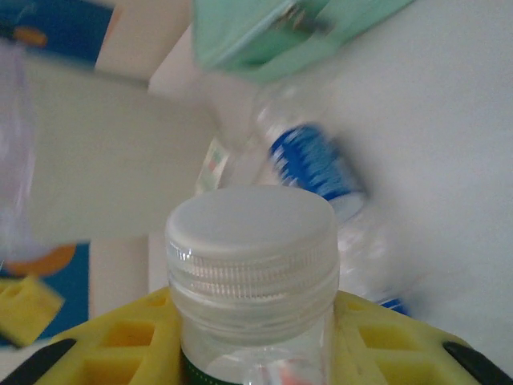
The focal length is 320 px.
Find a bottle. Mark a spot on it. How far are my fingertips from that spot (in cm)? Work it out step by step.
Where the fingertips would meet: at (259, 305), depth ≈ 9.4 cm
Bottle: at (253, 254), depth ≈ 5.6 cm
Forward = object depth - fingertip depth = 5.6 - 9.4 = -3.8 cm
Right of the fingertips ≈ -0.2 cm
Down from the fingertips ≈ -2.3 cm
Distance = √(forward² + right² + down²) = √((-3.8)² + (-0.2)² + (-2.3)²) = 4.4 cm
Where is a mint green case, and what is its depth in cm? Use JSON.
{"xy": [260, 40], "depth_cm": 27.7}
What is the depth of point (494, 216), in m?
0.192
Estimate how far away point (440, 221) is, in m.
0.218
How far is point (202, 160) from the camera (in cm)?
42.2
